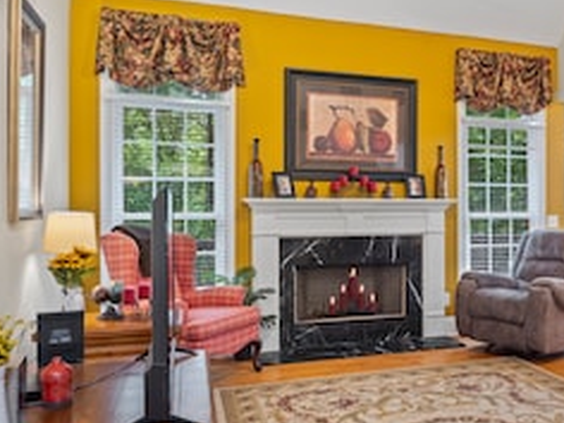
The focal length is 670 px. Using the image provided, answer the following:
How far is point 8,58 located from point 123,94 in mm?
2278

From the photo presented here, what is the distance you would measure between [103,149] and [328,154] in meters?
1.75

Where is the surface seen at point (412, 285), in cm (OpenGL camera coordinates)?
(118, -66, -590)

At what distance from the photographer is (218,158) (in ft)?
19.1

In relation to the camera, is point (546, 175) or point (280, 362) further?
point (546, 175)

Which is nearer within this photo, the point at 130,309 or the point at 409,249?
the point at 130,309

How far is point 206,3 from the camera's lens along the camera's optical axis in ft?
18.8

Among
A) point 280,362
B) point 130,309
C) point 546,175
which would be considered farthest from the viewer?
point 546,175

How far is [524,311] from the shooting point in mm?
4758

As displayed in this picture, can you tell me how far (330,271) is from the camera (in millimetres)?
5860

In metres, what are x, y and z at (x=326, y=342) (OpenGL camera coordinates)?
(0.41, -1.11, -5.73)

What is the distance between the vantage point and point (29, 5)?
3965 millimetres

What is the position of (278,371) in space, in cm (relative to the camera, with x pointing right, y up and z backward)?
(2, -114, -491)

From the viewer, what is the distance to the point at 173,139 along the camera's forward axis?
5824 millimetres

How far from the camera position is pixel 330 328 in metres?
5.77

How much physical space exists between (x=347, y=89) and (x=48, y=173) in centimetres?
248

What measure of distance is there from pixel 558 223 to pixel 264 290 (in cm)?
299

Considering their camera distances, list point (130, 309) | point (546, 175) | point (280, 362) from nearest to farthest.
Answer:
point (130, 309) → point (280, 362) → point (546, 175)

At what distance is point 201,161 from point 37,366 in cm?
328

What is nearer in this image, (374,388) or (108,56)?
(374,388)

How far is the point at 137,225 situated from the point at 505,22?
145 inches

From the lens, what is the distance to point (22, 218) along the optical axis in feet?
12.3

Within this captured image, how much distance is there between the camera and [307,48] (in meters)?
5.86
